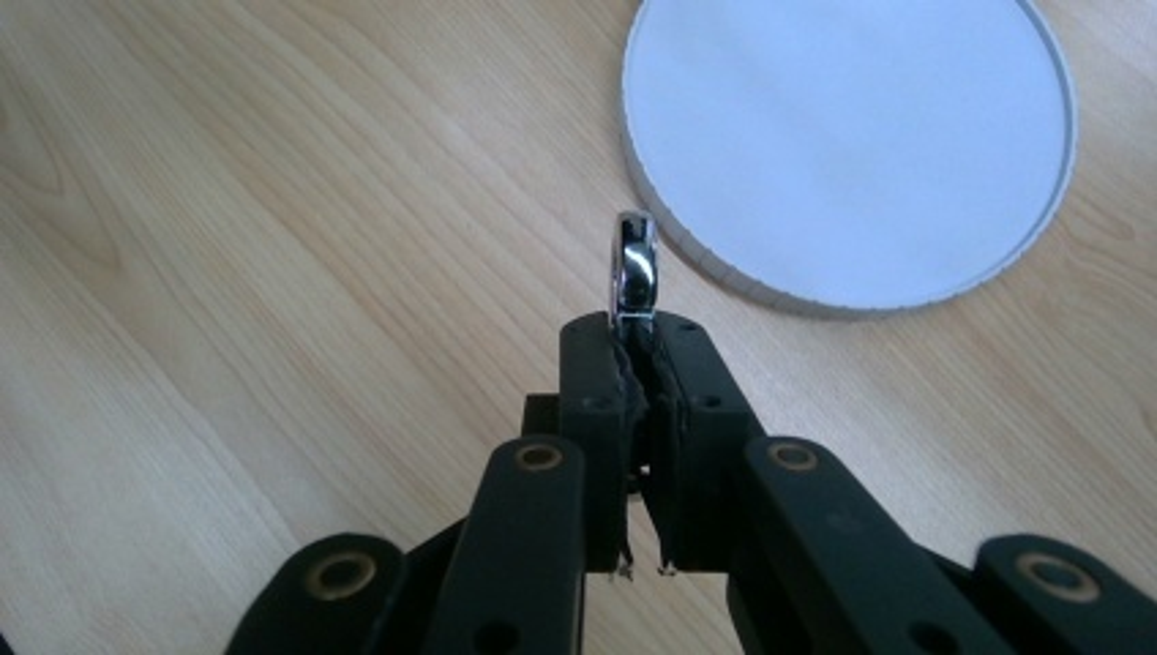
So how far away from us is the small shiny metal clasp in this picture?
1: 4.6 cm
2: 21.0 cm
3: 44.8 cm
4: 9.9 cm
4

What is the true length of the small shiny metal clasp, not its size in pixels?
1: 3.9 cm
2: 1.9 cm
2

